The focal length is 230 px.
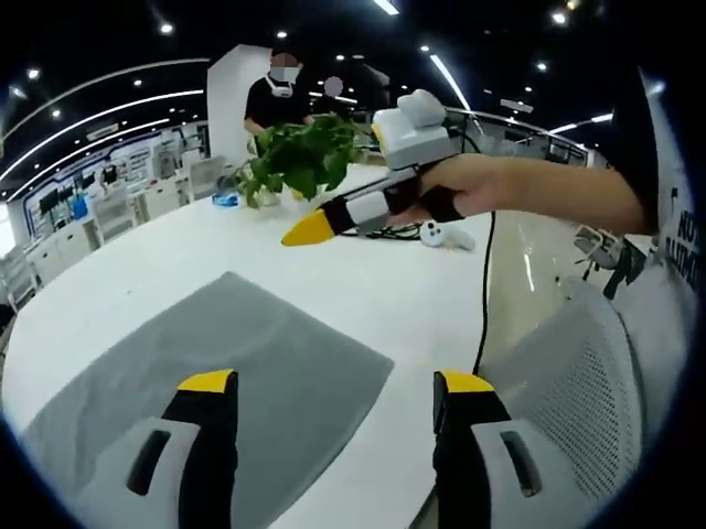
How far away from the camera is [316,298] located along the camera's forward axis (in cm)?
35.5

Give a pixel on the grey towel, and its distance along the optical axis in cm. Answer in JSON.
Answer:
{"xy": [210, 364], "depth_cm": 23.7}

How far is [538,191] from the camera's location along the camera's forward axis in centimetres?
15.5

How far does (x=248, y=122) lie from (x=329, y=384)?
62.25 inches

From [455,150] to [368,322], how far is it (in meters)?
0.24

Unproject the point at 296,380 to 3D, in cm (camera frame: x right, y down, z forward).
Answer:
(-5.6, 12.4, 23.2)

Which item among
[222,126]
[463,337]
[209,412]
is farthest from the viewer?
[222,126]

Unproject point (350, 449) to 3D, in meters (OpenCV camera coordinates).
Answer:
(0.003, 0.165, 0.167)

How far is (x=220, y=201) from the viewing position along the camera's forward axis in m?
0.80

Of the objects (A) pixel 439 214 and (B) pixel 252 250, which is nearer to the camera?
(A) pixel 439 214

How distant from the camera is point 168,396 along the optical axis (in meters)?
0.18

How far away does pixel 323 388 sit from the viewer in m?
0.23

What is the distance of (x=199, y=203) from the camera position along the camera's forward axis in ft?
2.91

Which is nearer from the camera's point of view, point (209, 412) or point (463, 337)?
point (209, 412)

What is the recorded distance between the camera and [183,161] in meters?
2.40

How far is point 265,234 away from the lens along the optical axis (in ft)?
1.83

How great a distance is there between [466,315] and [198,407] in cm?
34.7

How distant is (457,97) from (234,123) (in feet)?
16.30
